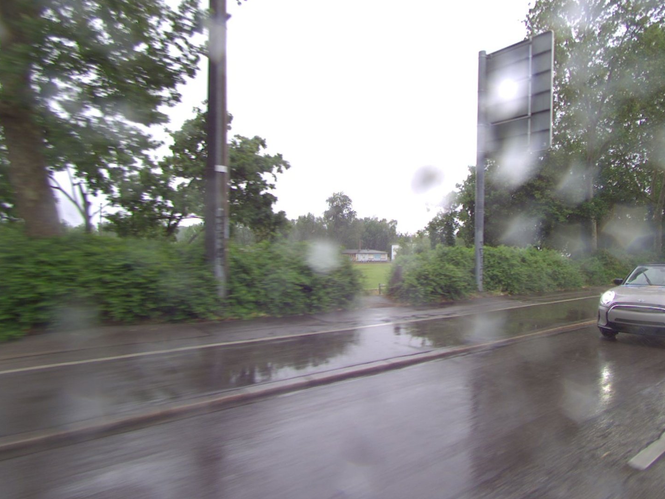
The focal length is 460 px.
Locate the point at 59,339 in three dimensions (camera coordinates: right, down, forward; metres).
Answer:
(-3.95, 1.26, 6.88)

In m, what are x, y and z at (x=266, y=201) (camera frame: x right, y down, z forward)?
(-2.34, -1.67, 16.69)

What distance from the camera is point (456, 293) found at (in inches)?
549

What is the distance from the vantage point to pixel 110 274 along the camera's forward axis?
770cm

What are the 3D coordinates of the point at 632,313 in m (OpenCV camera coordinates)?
(5.23, 1.08, 7.75)

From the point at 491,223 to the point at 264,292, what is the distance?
59.3ft

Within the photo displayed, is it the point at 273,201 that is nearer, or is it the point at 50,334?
the point at 50,334

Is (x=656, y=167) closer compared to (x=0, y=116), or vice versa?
(x=0, y=116)

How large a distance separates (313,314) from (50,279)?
4831mm

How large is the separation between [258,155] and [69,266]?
406 inches

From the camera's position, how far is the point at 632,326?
7741mm

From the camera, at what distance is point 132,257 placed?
810 cm

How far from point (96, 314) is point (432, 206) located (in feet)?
63.5

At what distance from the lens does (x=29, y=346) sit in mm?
6549

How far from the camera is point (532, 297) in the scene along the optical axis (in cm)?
1458

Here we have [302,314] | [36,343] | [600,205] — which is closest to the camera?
[36,343]

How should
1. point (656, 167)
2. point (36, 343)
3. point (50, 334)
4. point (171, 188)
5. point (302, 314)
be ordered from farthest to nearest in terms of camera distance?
point (656, 167)
point (171, 188)
point (302, 314)
point (50, 334)
point (36, 343)

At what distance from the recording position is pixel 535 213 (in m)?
23.0

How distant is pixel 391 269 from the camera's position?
15254 millimetres

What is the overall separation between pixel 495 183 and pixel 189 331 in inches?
833

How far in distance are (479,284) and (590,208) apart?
1171 centimetres

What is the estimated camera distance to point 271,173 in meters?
19.3

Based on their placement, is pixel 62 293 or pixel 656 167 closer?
pixel 62 293
